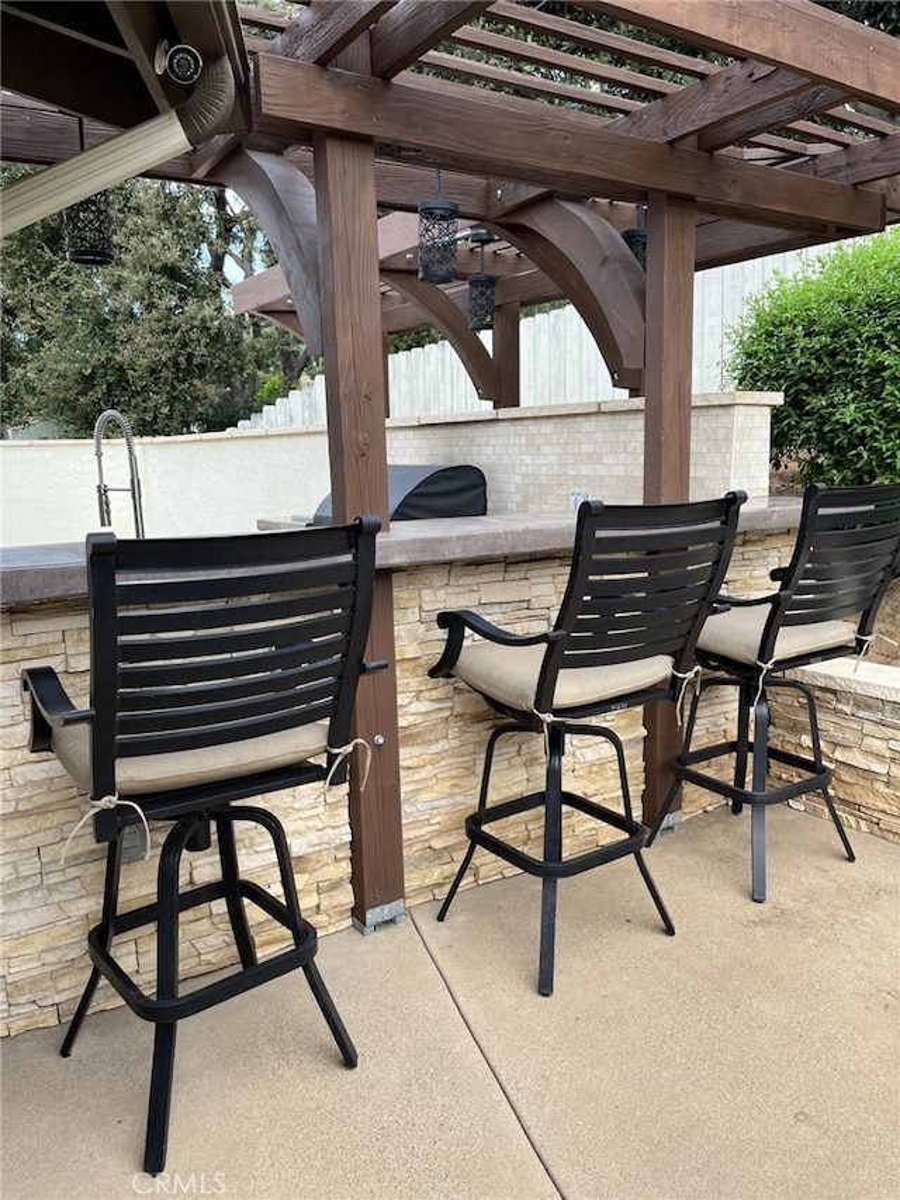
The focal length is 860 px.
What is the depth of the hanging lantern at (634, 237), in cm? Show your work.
Edge pixels: (641, 205), (641, 267)
True size ≈ 27.3 cm
Size in the image = 267 - 205 = 62 px
Depth = focal length * true size / size in the image = 860 * 27.3 / 62 = 378.7 cm
